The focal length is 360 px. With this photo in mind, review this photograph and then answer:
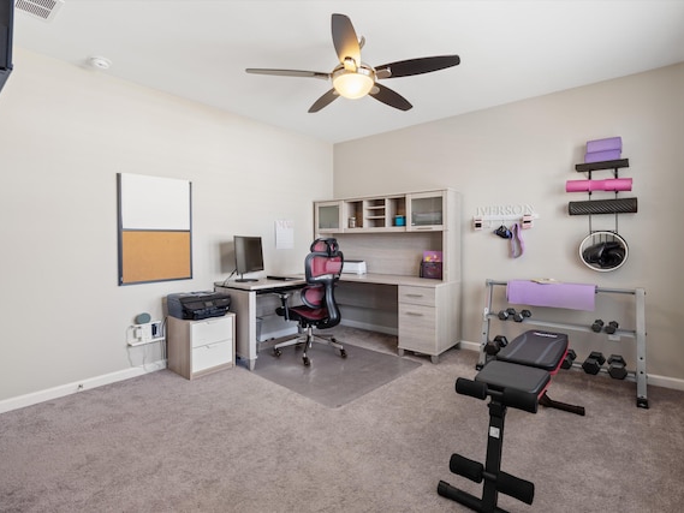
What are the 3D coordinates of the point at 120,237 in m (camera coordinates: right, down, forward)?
(-1.92, -0.17, 3.23)

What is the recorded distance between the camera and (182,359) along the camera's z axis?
332cm

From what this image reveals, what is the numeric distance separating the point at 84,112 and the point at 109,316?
170 cm

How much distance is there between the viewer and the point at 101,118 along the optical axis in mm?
3122

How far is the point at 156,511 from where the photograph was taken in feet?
5.52

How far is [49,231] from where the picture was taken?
287 cm

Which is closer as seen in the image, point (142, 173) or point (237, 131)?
point (142, 173)

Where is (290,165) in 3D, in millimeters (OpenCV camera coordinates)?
(-661, -1186, 4751)

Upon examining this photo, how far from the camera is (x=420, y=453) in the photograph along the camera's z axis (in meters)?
2.08

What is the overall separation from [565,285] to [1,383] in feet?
14.6

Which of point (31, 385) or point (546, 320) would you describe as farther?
point (546, 320)

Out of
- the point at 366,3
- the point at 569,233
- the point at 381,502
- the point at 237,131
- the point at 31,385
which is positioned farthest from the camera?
the point at 237,131

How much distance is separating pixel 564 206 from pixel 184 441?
363 centimetres

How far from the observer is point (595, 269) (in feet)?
10.5

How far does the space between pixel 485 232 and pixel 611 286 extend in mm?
1238

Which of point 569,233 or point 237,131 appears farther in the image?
point 237,131

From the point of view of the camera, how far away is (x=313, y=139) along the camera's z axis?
507cm

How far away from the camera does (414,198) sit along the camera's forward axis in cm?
408

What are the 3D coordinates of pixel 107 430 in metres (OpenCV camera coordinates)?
(-1.50, 1.12, 2.39)

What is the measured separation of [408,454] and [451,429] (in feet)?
1.39

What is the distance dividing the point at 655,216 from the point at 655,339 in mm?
1026

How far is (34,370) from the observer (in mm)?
2813

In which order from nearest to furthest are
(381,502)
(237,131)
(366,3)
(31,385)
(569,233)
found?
1. (381,502)
2. (366,3)
3. (31,385)
4. (569,233)
5. (237,131)
